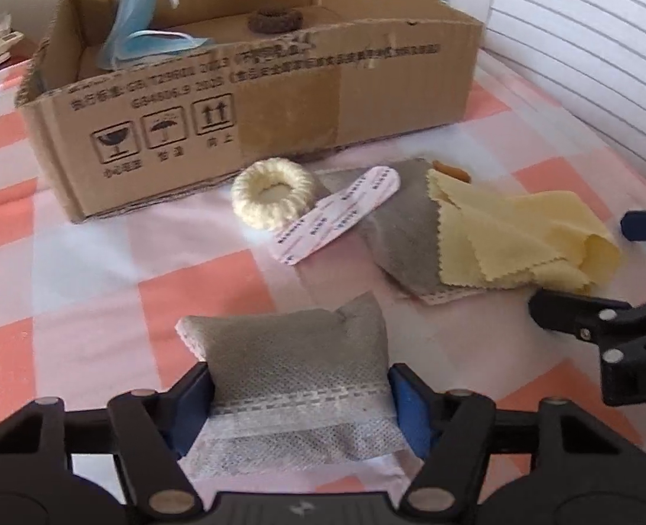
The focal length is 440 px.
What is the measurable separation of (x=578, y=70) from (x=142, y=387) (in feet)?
1.522

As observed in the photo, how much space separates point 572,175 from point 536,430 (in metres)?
0.230

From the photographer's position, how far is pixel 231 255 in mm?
201

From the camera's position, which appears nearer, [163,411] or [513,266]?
[163,411]

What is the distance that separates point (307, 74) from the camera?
0.202m

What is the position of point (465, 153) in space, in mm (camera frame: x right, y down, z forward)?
(90, -69, 263)

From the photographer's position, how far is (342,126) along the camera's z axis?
0.236 metres

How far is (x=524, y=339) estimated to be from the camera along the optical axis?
180 millimetres

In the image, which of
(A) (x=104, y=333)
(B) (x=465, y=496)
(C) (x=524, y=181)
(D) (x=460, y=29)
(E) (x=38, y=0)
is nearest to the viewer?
(B) (x=465, y=496)

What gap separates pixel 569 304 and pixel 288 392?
0.395 feet

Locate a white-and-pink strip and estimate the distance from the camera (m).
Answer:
(342,213), 0.198 m

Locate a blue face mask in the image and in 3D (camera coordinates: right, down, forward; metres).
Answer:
(141,18), at (-0.138, -0.189, 0.282)

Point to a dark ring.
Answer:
(274, 20)

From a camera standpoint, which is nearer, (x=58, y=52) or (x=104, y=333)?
(x=104, y=333)

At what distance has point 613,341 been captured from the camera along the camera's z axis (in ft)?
0.444

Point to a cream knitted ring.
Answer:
[274,192]

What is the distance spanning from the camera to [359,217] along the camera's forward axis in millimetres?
196

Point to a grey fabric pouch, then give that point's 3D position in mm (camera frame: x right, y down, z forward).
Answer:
[294,361], at (-9, 32, 139)

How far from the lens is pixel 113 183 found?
198 mm

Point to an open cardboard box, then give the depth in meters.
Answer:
(282, 106), 0.210 meters

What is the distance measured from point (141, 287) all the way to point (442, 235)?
0.140 meters

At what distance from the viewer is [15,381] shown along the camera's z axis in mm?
151

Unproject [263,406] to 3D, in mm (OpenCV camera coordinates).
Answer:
(-18, 44, 129)
